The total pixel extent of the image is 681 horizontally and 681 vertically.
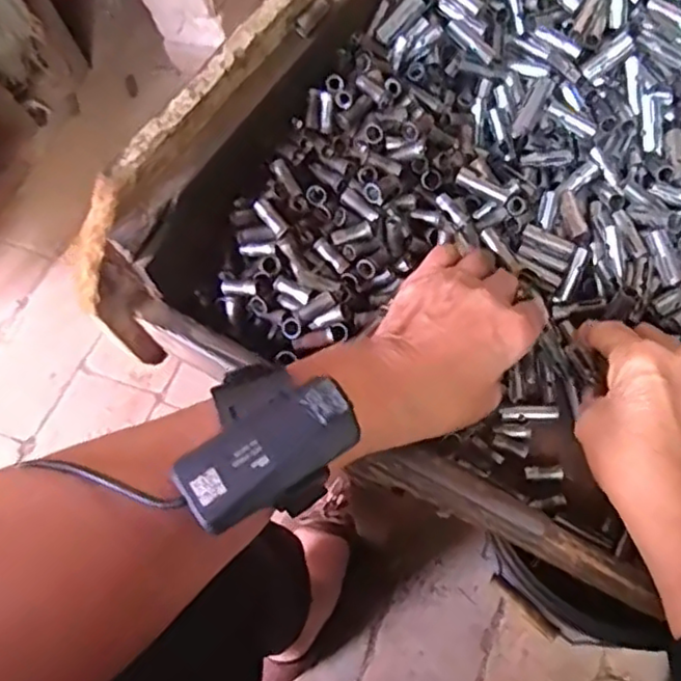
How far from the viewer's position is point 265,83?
16.25 inches

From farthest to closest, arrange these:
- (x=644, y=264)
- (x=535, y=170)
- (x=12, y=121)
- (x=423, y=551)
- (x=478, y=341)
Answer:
1. (x=12, y=121)
2. (x=423, y=551)
3. (x=535, y=170)
4. (x=644, y=264)
5. (x=478, y=341)

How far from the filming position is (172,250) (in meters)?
0.45

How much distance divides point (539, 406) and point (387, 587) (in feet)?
1.30

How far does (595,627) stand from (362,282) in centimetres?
31.5

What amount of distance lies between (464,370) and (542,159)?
0.22 meters

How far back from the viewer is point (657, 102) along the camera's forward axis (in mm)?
452

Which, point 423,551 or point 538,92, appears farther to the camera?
point 423,551

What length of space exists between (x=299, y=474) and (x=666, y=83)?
38.4 cm

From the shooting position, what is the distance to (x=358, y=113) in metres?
0.44

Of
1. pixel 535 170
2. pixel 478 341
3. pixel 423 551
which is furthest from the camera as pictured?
pixel 423 551

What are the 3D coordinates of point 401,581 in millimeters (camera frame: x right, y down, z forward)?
(71, 267, 742)

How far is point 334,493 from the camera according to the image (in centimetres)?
76.6

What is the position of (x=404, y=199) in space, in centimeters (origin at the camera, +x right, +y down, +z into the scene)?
(4.4, -9.1, 43.9)

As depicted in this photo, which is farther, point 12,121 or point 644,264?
point 12,121

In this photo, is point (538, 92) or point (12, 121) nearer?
point (538, 92)

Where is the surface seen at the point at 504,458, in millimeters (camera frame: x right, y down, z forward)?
(102, 73, 405)

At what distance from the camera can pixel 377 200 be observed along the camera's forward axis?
422 mm

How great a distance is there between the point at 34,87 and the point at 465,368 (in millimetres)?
1059

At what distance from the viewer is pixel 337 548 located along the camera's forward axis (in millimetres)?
710

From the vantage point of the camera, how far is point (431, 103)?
462mm

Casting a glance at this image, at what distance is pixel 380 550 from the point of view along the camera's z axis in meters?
0.73

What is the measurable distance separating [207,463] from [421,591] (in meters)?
0.55
